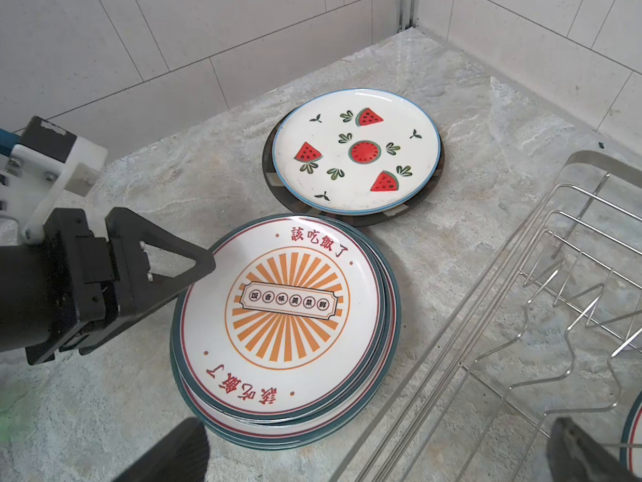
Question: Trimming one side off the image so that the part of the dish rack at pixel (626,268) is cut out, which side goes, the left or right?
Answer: Right.

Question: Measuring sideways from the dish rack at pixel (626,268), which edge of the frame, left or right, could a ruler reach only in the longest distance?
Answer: Left.

